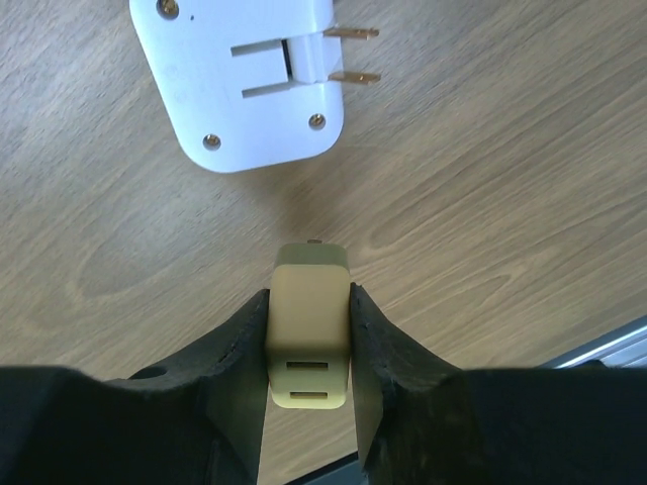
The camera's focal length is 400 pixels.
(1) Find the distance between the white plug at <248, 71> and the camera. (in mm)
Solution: 123mm
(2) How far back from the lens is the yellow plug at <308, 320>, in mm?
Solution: 123mm
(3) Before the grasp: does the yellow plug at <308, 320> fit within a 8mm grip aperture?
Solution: no
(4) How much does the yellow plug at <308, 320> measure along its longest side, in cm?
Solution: 5.8cm
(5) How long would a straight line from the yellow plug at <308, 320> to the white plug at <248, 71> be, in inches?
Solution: 3.1in
